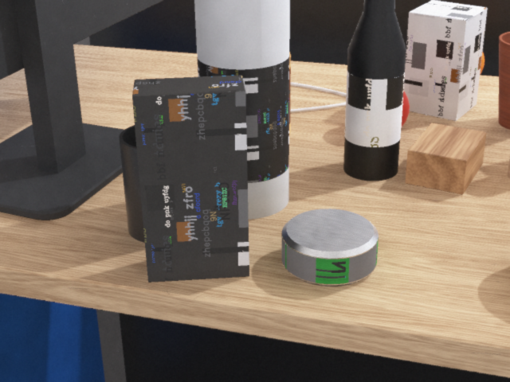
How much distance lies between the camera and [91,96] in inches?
44.94

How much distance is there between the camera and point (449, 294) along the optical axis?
2.286 ft

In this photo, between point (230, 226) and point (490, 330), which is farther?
point (230, 226)

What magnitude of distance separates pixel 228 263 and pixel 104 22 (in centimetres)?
40.5

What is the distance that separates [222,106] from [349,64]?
0.247 meters

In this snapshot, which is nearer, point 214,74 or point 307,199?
point 214,74

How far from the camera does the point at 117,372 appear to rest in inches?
78.60

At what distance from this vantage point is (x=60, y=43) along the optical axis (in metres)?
0.864

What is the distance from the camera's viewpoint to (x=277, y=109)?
782 millimetres

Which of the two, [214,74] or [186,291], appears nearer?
[186,291]

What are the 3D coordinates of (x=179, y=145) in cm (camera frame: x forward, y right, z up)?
(66.4, -6.0, 3.7)

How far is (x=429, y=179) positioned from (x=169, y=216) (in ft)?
1.028

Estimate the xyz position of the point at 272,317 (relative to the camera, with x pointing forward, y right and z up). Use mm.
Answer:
(684, 14, -105)

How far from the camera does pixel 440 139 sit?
89.1 centimetres

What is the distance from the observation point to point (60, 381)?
4.972ft

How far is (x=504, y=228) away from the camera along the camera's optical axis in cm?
79.7

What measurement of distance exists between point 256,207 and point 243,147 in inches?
6.09
